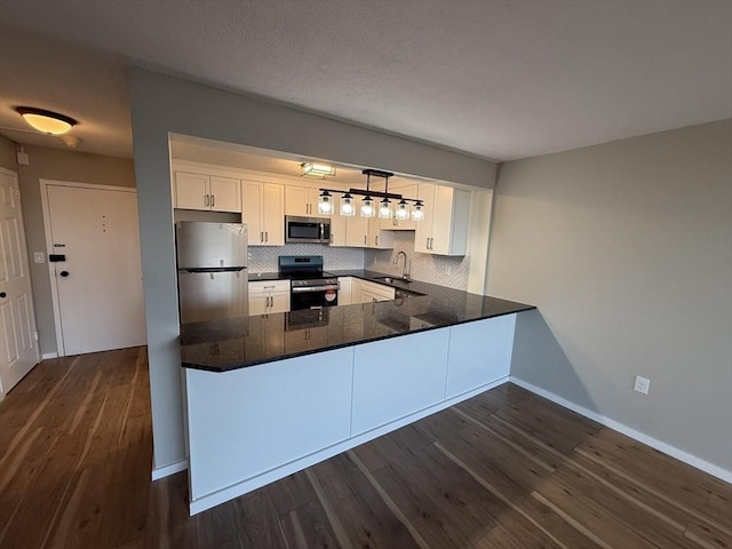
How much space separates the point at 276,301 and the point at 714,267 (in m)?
4.05

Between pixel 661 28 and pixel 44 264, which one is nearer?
pixel 661 28

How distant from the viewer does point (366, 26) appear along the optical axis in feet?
3.89

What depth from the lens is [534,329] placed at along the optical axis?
3043mm

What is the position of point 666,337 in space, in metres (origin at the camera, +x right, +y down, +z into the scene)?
(2.23, 0.47, 2.24)

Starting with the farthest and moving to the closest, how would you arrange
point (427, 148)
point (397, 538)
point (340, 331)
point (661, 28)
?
point (427, 148), point (340, 331), point (397, 538), point (661, 28)

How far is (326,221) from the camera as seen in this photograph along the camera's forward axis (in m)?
4.50

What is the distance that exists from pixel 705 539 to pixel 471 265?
101 inches

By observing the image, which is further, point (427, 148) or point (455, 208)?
point (455, 208)

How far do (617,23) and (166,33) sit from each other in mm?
1780

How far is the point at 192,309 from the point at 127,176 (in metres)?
2.09

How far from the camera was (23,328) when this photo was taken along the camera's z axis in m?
3.11

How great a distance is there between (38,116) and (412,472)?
3.57 m

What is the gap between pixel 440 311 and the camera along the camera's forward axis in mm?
2695

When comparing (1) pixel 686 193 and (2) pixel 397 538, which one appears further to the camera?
(1) pixel 686 193

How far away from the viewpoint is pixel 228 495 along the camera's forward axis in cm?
174

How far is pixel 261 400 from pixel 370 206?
1629mm

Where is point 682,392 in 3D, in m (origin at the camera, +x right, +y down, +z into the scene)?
(2.30, 0.86, 2.19)

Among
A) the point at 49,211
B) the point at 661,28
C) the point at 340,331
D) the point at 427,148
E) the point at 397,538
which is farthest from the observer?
the point at 49,211

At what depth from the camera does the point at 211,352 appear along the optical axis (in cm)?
162

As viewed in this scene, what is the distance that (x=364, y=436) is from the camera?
2.25 m

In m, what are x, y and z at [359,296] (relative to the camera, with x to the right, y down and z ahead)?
(-0.10, 0.34, 4.58)

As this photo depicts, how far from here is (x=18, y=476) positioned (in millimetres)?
1849
